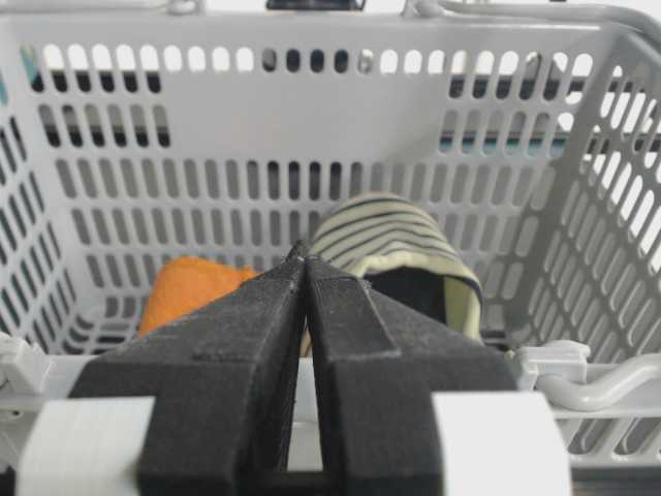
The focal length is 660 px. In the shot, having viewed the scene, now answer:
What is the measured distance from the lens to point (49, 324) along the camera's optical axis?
0.533 m

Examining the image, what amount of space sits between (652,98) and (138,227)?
396mm

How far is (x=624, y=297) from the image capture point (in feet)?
1.326

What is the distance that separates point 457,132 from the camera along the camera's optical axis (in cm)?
47.6

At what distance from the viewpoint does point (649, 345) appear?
37.3cm

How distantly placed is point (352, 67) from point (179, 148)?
0.465 ft

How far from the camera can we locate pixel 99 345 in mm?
550

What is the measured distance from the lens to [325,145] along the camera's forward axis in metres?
0.480

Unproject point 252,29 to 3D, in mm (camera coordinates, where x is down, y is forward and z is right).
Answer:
(-135, 415, -42)

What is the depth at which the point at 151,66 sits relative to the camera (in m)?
0.456

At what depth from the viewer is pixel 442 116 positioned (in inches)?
18.29

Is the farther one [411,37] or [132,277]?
[132,277]

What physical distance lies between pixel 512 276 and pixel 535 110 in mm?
158

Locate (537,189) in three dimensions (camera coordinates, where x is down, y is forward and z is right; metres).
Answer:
(-0.042, 0.516, 0.172)

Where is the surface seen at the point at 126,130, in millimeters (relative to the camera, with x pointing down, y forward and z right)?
(-82, 475, -139)

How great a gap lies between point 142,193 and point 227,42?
153mm

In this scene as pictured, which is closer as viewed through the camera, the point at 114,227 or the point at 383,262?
the point at 383,262

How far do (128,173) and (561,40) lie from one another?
1.084ft

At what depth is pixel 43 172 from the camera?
491 millimetres

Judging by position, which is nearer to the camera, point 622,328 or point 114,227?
point 622,328

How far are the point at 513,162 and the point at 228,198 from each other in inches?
8.70
